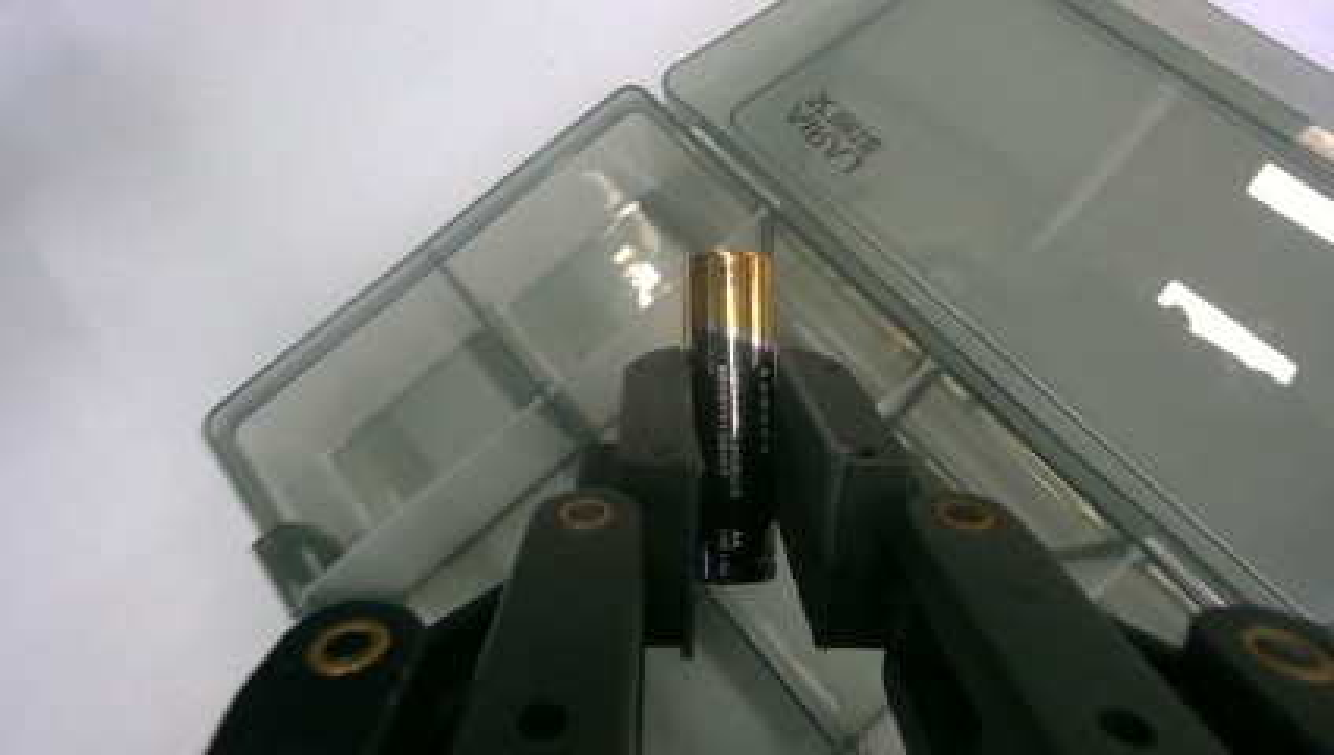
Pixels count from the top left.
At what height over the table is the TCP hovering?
The tips are 2.6 inches up.
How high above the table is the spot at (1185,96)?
It's 0.0 inches up.
